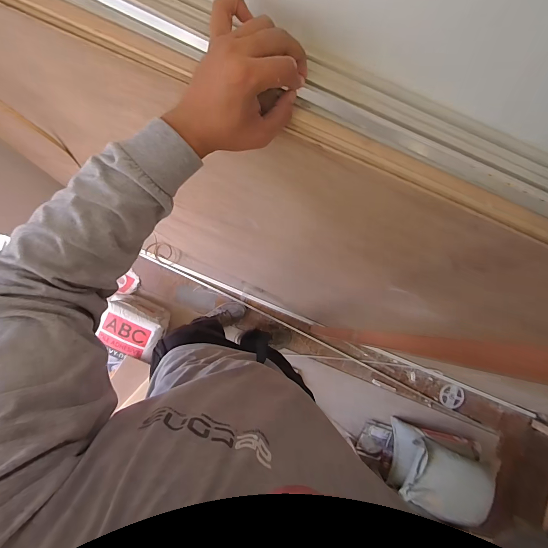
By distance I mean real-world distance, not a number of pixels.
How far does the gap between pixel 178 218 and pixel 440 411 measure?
1.553 m

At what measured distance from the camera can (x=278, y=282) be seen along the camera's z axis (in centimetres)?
150.6

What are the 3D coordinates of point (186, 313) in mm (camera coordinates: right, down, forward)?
(-439, 195, 1517)

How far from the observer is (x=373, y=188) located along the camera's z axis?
389 mm

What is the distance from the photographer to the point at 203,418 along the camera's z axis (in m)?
0.310

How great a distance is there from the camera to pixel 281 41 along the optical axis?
28.4 cm

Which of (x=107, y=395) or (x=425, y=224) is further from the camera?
(x=425, y=224)

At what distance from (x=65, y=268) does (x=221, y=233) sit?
591mm

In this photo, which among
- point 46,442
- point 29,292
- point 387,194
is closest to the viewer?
point 46,442

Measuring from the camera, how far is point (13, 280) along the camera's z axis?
266 mm

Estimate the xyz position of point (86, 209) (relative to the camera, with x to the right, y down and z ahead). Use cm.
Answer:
(-17.5, -6.0, 28.5)

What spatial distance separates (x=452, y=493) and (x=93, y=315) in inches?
64.09

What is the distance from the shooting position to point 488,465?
1537mm

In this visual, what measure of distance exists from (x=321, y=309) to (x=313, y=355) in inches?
10.32

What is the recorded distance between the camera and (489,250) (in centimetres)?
42.4

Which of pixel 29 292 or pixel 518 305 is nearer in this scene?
pixel 29 292

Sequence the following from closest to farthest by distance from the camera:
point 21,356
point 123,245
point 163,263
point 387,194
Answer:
point 21,356 → point 123,245 → point 387,194 → point 163,263

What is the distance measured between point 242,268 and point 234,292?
13.0 cm

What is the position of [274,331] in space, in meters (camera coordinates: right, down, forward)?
(0.001, 0.282, 1.486)

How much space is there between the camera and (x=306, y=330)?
151.5cm

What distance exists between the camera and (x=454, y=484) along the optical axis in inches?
51.41

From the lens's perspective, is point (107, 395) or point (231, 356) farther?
point (231, 356)

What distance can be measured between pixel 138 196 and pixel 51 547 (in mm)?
267
